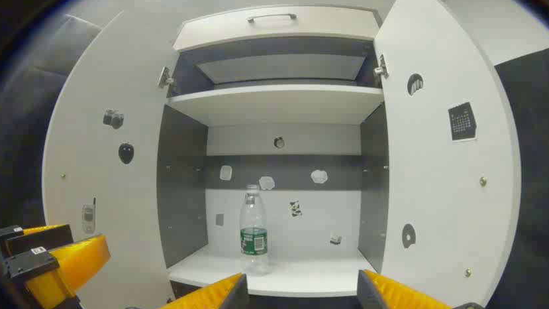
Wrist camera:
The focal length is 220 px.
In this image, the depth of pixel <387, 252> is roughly 31 centimeters.
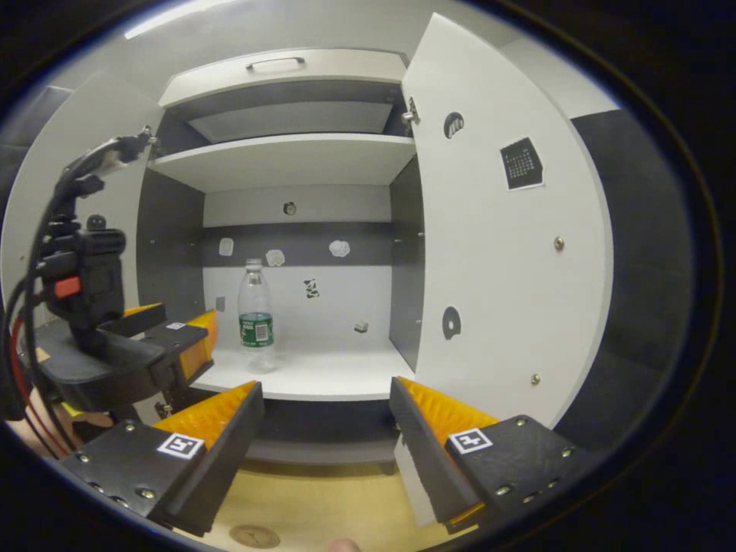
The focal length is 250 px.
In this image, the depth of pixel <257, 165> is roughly 41 centimeters.
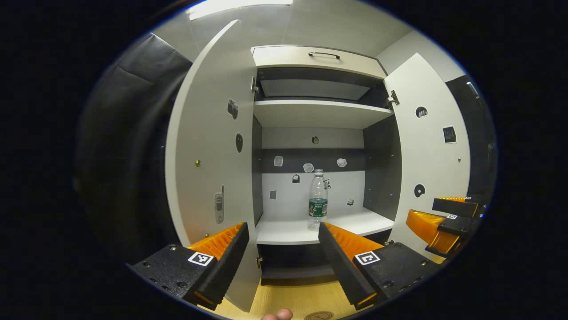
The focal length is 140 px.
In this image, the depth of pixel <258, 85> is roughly 45 centimeters.
